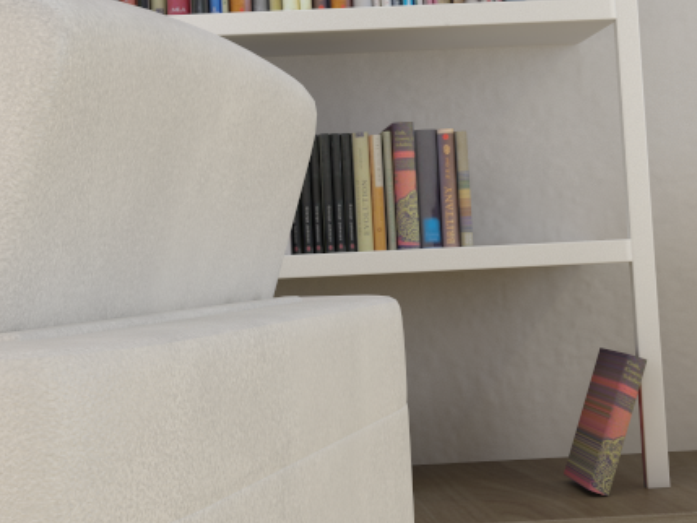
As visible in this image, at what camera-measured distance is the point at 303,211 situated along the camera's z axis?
9.09ft

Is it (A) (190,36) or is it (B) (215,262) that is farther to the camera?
(B) (215,262)

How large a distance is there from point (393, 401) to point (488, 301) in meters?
1.76

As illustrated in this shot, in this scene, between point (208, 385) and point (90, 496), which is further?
point (208, 385)

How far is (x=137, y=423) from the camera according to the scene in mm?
871

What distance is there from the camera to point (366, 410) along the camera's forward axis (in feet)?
4.45

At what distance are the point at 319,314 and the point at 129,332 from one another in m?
0.32

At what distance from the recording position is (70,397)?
2.73 ft

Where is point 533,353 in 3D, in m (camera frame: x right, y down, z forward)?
(0.40, 0.20, 3.21)

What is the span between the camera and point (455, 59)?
3.20 meters

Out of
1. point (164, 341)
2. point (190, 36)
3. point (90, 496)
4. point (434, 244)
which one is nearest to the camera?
point (90, 496)

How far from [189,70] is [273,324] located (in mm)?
217

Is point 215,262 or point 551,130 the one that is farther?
point 551,130

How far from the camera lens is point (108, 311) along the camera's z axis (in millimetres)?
1125

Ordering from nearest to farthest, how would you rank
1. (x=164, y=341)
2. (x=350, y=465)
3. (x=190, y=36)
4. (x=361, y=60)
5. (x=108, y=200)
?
(x=164, y=341), (x=108, y=200), (x=190, y=36), (x=350, y=465), (x=361, y=60)

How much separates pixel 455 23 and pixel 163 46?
5.57 ft

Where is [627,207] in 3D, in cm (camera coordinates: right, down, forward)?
(53, -11, 277)

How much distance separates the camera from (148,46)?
42.1 inches

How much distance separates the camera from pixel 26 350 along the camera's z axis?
0.83 meters

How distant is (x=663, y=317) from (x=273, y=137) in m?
2.01

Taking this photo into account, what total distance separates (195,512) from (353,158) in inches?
74.6

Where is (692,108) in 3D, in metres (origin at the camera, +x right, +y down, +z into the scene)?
(0.77, -0.34, 3.25)

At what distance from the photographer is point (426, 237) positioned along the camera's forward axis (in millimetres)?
2797
